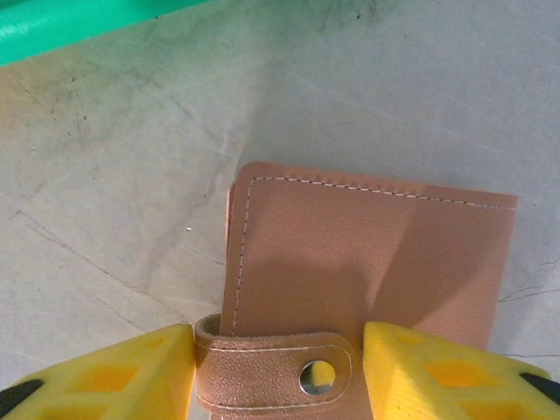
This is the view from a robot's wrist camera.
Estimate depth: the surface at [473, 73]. Depth: 96 mm.
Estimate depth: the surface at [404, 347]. Depth: 74 mm.
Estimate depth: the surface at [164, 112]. Depth: 94 mm.
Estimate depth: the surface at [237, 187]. Depth: 82 mm.
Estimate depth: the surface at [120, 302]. Depth: 104 mm.
